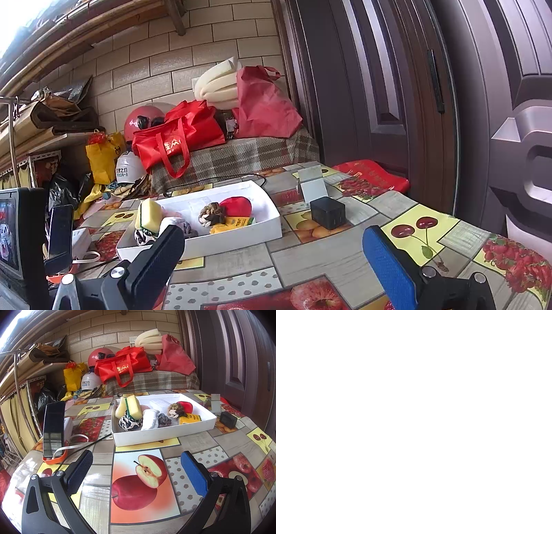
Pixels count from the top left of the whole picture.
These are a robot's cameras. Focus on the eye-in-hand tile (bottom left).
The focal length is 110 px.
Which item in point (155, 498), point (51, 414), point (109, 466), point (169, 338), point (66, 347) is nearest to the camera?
point (155, 498)

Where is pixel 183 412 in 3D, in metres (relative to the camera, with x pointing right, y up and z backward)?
(0.133, 0.028, -0.280)

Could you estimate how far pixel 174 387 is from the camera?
723 millimetres

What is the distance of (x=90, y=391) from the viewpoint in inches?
30.78

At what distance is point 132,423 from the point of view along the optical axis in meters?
0.277

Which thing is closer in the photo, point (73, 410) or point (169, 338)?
point (73, 410)

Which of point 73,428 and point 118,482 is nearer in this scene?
point 118,482

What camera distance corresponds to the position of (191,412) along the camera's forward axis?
31.3cm

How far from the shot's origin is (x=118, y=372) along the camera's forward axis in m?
0.660

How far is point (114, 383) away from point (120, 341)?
0.534m

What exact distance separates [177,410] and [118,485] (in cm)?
24.1

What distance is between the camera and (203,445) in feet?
0.729

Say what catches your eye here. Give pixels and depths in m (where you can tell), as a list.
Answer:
- white box [165,433]: 0.239 m
- small mirror [216,403]
- yellow-green sponge [134,407]: 0.271 m
- knotted rope toy [176,410]
- yellow packet [190,419]: 0.273 m
- plaid couch [155,382]: 0.728 m

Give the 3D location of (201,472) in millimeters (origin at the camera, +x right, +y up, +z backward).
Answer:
(51, -39, -66)

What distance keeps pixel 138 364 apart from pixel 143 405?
47.5 centimetres

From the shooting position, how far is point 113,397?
0.622 meters

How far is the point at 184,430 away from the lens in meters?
0.245

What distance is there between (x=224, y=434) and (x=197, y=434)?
0.346 ft
